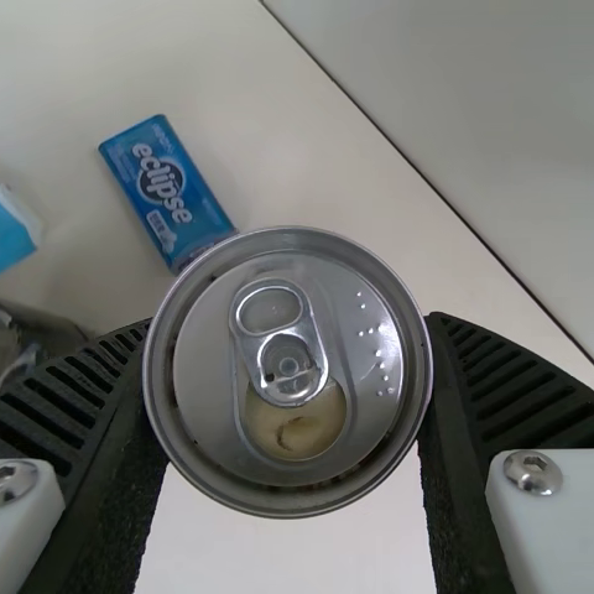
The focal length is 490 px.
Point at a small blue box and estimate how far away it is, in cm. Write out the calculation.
Position in the image: (186, 222)
Opposite edges: (136, 210), (198, 171)
Span in pixels = √((198 − 136)² + (210 − 171)²) = 73 px
Actual span ≈ 3.7 cm
Depth = focal length × actual span / span in pixels = 490 × 3.7 / 73 = 24.8 cm
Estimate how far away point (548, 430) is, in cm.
7.8
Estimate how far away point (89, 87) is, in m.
0.276
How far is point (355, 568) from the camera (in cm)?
24.1
